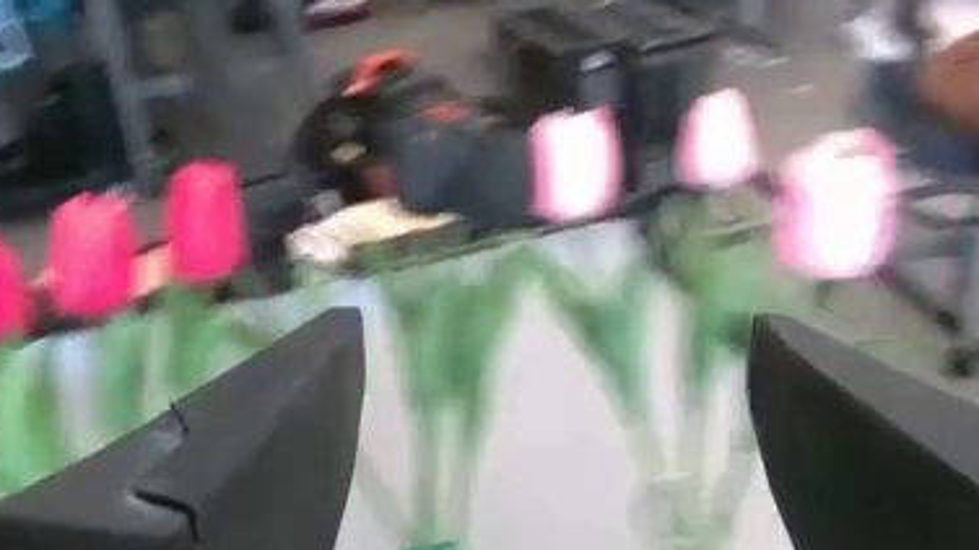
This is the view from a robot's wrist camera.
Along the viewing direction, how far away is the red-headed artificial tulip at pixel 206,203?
36.2 centimetres

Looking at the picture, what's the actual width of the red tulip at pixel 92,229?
3.3 centimetres

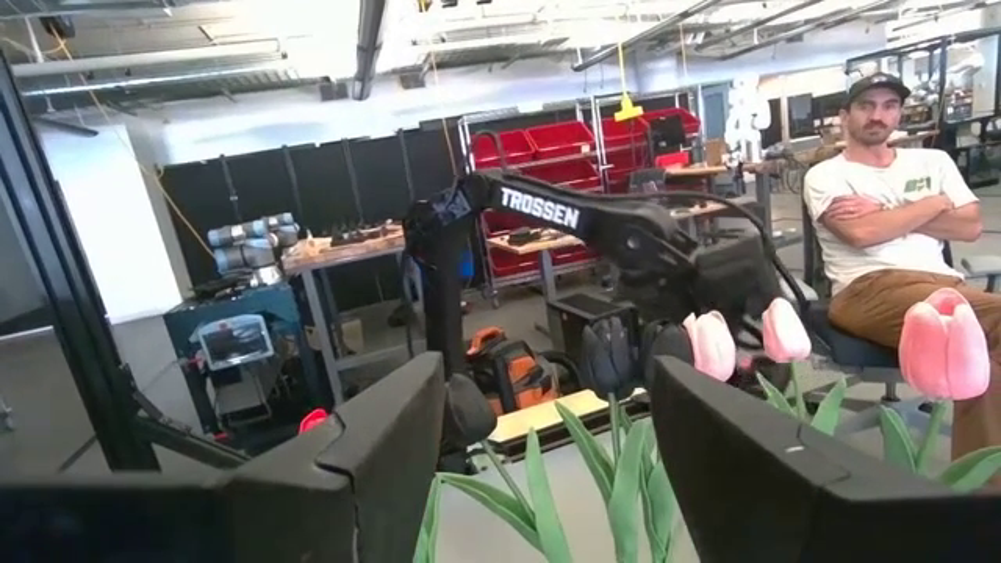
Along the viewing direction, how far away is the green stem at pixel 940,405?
24.2 centimetres

